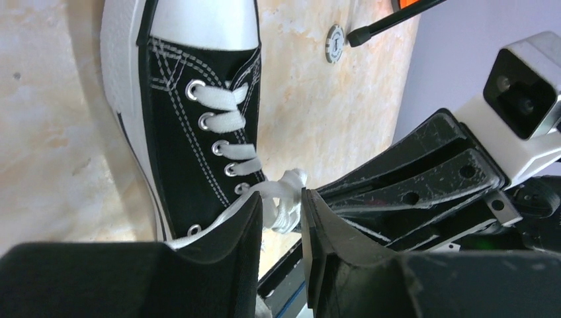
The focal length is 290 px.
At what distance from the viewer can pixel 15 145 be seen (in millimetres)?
112

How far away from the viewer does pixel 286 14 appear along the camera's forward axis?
233 millimetres

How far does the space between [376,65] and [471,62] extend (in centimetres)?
32.3

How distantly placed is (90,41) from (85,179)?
0.211 ft

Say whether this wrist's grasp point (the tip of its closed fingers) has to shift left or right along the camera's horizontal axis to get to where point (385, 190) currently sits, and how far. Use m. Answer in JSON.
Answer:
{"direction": "right", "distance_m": 0.060}

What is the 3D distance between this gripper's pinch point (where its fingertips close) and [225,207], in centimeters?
4.9

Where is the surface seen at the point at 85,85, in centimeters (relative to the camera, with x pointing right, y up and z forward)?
(-8.9, 3.3, 12.6)

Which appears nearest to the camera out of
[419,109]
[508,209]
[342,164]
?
[508,209]

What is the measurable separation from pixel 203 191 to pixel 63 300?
0.439 ft

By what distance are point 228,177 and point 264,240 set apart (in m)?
0.17

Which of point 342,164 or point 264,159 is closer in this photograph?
point 264,159

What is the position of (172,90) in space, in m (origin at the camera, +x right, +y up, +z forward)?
(-0.049, 0.030, 0.124)

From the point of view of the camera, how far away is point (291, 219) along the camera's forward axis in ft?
0.54

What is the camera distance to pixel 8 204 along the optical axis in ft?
0.38

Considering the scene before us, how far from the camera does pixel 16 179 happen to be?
0.379 ft

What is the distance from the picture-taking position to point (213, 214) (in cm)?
17.3

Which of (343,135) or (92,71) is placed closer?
(92,71)

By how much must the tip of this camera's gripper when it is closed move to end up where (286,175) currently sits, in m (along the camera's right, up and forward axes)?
(0.000, 0.010, 0.011)

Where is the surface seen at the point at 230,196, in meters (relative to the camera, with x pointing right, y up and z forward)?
(-0.034, -0.023, 0.175)

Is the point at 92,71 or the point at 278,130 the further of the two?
the point at 278,130

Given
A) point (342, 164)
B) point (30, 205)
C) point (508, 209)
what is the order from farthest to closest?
1. point (342, 164)
2. point (508, 209)
3. point (30, 205)

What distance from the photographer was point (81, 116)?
12.8 centimetres

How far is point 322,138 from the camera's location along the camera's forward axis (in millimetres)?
365

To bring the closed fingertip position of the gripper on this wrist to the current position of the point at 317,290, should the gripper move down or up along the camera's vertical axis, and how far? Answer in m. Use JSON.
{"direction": "down", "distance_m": 0.025}

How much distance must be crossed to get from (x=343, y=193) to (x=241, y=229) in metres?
0.10

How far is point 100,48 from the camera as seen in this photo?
123 mm

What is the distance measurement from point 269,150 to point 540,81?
0.634 feet
